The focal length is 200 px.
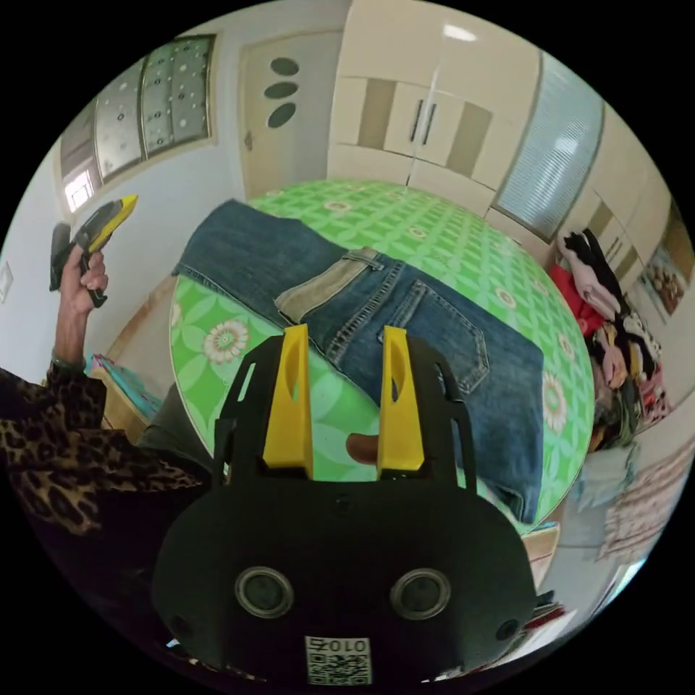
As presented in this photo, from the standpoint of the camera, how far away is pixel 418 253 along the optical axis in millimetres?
452

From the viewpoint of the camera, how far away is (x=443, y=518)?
0.040 metres

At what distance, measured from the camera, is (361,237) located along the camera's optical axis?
1.455 ft

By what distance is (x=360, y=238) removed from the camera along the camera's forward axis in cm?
44.1

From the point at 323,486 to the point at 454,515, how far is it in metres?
0.038

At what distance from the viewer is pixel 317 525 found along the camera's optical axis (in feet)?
0.132

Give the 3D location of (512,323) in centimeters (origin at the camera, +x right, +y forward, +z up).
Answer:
(39.5, 39.0, 7.5)

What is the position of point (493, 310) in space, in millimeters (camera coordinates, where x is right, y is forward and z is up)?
(337, 396, 103)

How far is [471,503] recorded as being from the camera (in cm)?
4.3

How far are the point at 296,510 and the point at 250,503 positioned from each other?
0.044 ft

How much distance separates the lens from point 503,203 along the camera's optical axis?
81.1 cm

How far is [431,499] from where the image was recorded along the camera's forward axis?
0.045 m

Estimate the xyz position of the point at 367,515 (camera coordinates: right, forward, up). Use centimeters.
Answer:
(0.5, 4.3, -4.2)

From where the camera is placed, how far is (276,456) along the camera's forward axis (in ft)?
0.202
